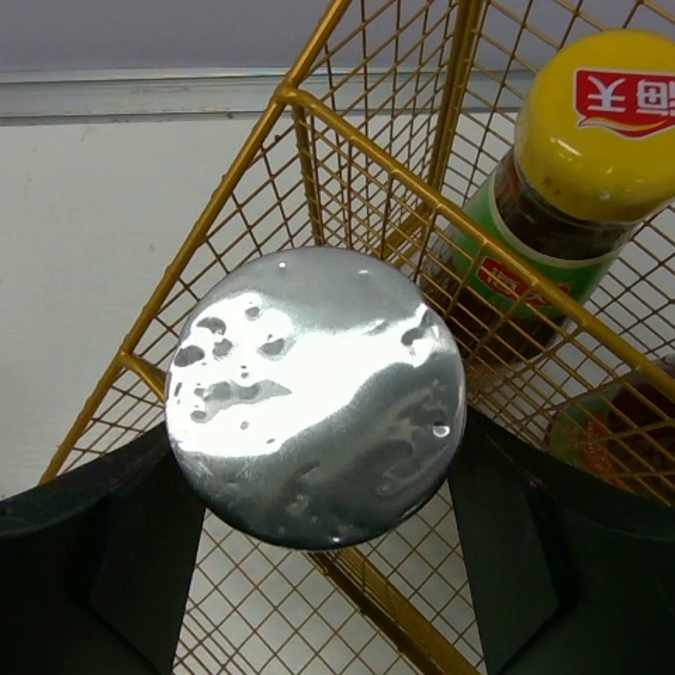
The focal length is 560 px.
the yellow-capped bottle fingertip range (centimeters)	8.5
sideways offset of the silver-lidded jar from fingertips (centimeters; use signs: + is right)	-0.2
